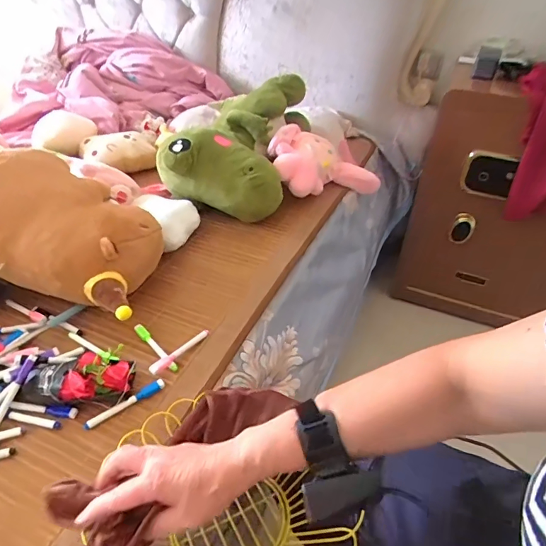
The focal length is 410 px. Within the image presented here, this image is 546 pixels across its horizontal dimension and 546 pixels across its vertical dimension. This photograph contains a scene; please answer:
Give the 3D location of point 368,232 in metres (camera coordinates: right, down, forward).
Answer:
(0.258, -0.110, 1.117)

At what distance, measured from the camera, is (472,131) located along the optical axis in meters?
1.13

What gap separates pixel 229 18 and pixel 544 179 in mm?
996

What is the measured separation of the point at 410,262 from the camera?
1.33 meters

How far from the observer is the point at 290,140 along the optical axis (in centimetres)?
100.8

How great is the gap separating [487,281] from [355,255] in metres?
0.54

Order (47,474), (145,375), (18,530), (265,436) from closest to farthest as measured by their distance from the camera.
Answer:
(265,436) → (18,530) → (47,474) → (145,375)

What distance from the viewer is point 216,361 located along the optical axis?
62.9cm

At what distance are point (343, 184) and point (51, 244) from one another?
2.314ft

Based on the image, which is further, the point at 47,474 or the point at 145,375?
the point at 145,375

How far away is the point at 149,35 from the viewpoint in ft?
4.57

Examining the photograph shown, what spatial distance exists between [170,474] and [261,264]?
50.6 cm

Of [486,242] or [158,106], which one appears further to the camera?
[158,106]

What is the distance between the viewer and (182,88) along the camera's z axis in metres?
1.35

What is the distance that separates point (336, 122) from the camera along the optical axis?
4.127 ft

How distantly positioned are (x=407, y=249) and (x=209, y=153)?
746mm

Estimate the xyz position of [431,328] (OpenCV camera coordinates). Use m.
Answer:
(0.531, 0.186, 1.383)

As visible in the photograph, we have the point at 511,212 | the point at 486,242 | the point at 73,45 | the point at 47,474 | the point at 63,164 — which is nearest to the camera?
the point at 47,474

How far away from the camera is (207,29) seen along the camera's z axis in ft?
4.24

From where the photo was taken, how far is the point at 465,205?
1157 mm

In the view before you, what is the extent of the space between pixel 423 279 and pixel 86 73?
125.3 cm

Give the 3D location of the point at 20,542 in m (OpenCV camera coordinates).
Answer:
(-0.271, 0.289, 0.441)
